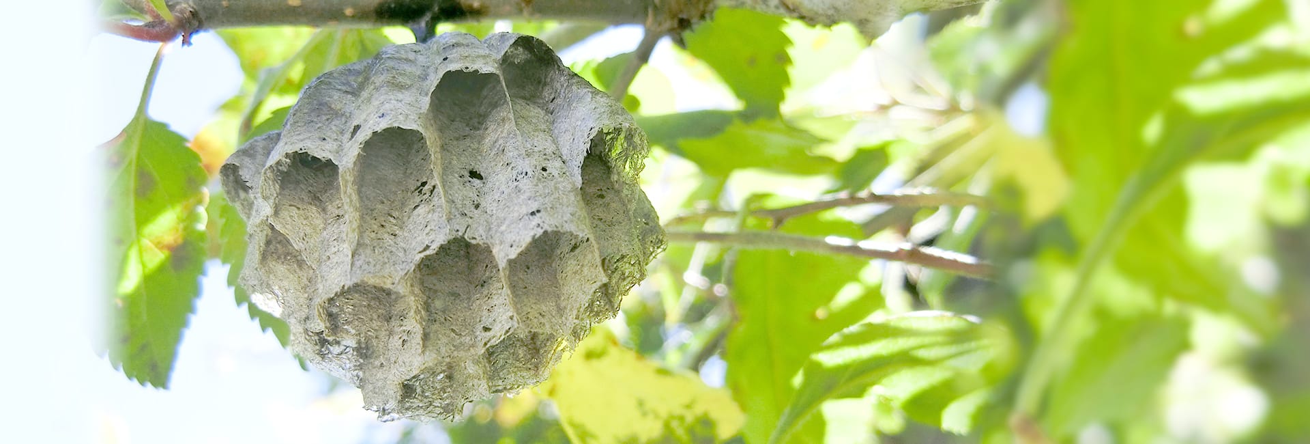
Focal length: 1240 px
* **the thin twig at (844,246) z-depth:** 11 cm
